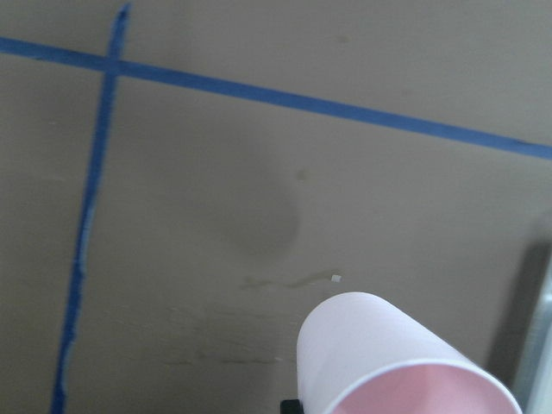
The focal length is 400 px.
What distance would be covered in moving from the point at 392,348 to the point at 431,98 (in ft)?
0.675

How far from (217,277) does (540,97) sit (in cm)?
27.5

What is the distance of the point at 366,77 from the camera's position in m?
0.287

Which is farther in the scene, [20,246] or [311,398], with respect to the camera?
[20,246]

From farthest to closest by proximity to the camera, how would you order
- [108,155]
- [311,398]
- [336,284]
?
[336,284] > [108,155] > [311,398]

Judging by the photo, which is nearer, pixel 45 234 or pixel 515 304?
pixel 45 234

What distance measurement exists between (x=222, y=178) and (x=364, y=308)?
14.3 cm

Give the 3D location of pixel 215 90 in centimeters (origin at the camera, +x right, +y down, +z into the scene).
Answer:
(-4.3, -8.3, 28.0)

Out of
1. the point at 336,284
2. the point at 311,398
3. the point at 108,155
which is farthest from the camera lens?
the point at 336,284

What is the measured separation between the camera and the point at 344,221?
0.298 meters

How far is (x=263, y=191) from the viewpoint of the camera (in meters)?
0.291

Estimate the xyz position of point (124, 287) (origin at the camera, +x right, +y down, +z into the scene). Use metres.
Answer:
(-0.110, 0.057, 0.291)

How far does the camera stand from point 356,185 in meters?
0.296

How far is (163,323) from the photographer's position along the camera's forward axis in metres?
0.296

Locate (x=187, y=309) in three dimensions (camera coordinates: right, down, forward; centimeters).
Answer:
(-6.6, 7.4, 29.7)

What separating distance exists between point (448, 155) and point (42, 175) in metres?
0.291

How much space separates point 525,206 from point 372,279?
13.1 cm

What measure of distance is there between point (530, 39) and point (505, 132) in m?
0.069

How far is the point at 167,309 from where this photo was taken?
0.296m

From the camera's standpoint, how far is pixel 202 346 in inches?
11.84

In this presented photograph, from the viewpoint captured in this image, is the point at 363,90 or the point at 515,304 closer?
the point at 363,90

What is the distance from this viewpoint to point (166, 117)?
0.917 ft

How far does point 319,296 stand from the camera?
0.996 feet
